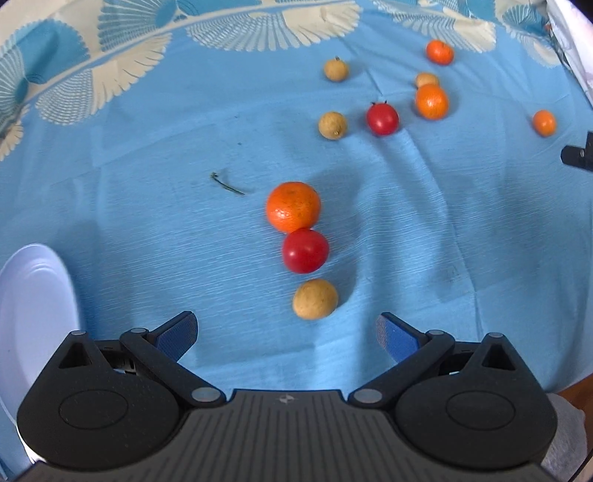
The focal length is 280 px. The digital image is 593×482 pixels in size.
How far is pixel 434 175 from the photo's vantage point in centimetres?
20.4

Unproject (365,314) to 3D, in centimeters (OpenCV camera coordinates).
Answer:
(4.9, 4.2, 16.9)

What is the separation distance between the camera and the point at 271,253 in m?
0.192

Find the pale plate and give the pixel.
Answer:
[33, 296]

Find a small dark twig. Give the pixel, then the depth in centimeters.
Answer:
[227,187], 21.1 centimeters

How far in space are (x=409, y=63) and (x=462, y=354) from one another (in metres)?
0.322

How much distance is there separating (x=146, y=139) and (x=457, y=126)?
315mm

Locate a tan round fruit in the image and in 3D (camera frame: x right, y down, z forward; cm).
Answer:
(315, 299), at (1.6, 3.0, 16.3)

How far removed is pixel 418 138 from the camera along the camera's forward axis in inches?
8.54

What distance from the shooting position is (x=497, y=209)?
0.627ft

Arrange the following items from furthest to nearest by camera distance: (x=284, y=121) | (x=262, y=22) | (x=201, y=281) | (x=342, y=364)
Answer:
1. (x=262, y=22)
2. (x=284, y=121)
3. (x=201, y=281)
4. (x=342, y=364)

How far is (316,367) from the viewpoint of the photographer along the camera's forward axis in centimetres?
16.3

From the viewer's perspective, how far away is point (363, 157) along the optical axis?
213 mm

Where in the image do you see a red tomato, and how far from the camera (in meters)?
(305, 251), 0.171 meters

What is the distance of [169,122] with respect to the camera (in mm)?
241

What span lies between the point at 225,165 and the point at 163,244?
0.082 m

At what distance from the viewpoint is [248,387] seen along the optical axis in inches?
6.38

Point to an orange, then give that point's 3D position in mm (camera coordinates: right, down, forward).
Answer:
(293, 206), at (3, -27, 176)

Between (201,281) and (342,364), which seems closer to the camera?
(342,364)

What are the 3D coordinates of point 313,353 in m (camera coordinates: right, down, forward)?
(0.016, 0.067, 0.167)

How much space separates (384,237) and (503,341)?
0.119m

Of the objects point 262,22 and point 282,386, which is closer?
point 282,386
